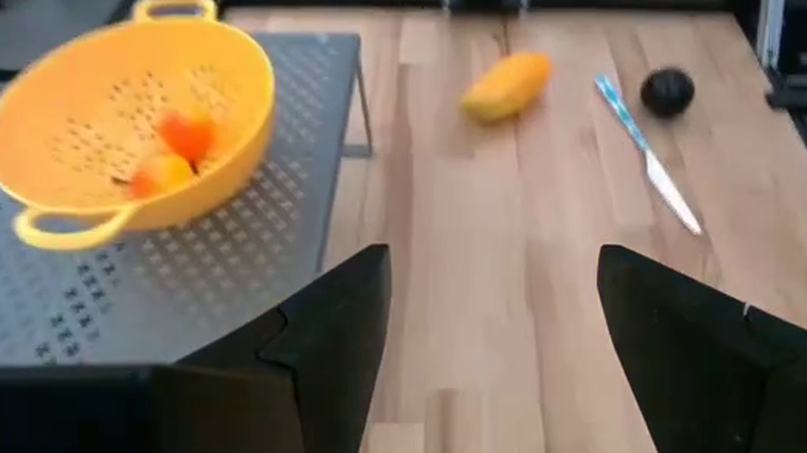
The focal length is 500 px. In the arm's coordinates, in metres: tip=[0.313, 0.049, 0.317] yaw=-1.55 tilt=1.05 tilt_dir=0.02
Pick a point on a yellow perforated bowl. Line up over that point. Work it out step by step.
Yellow perforated bowl: pixel (68, 138)
Where the gripper would land: below the image
Gap right in the image ≈ -0.249 m
Gap up in the image ≈ 0.164 m
Image right, in the arm's axes = (cos(yaw), sin(yaw)) = (cos(-1.55), sin(-1.55)) = (0.021, -1.000)
Image up, in the arm's axes = (-sin(yaw), cos(yaw)) = (1.000, 0.021)
Move = gap right × image right + gap up × image up = -0.249 × (0.021, -1.000) + 0.164 × (1.000, 0.021) = (0.159, 0.252) m
New position = tip + move = (0.313, 0.049) + (0.159, 0.252) = (0.472, 0.301) m
Distance to move = √(0.159² + 0.252²) = 0.298 m
Lined up to begin with (within 0.02 m)? 0.298 ≥ 0.02, so no
